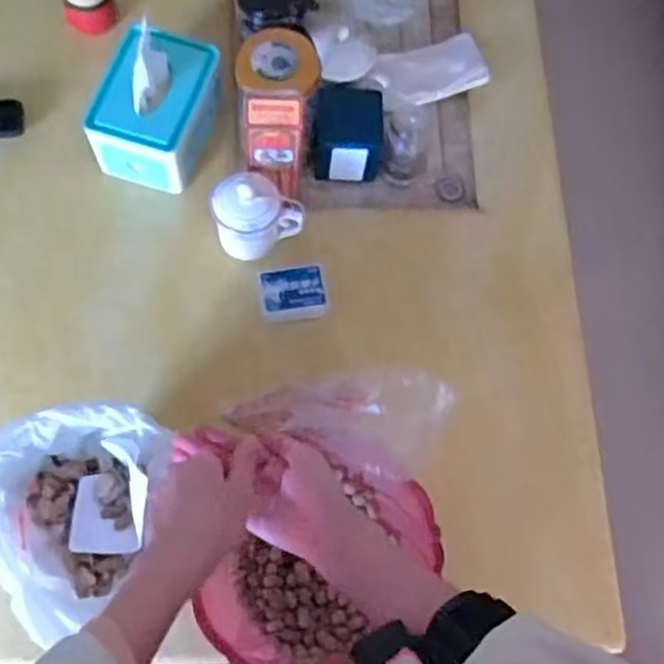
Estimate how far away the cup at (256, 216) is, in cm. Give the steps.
Edge pixels: (225, 252), (299, 203)
Real size ≈ 11.2 cm
Size in pixels = sqrt((299 - 225)^2 + (252 - 203)^2) = 89 px
Focal length ≈ 760 px
Distance from the camera = focal length * real size / size in pixels = 760 * 11.2 / 89 = 95.6 cm
